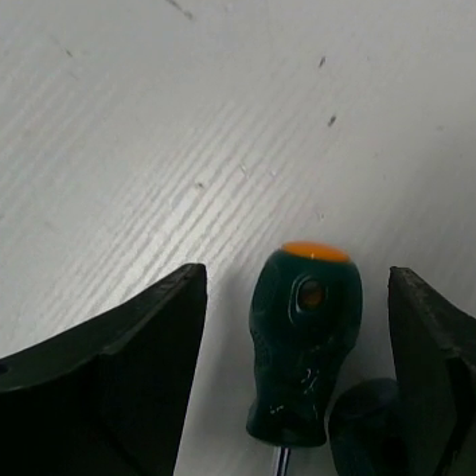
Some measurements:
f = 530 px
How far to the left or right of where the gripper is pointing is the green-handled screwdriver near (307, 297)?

0.3 centimeters right

